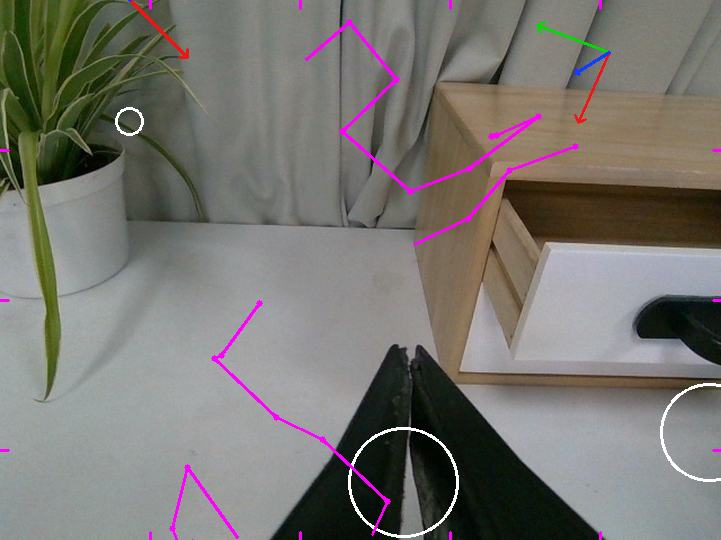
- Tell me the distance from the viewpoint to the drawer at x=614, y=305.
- 24.5 cm
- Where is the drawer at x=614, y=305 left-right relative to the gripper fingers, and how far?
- Right by 13.1 cm
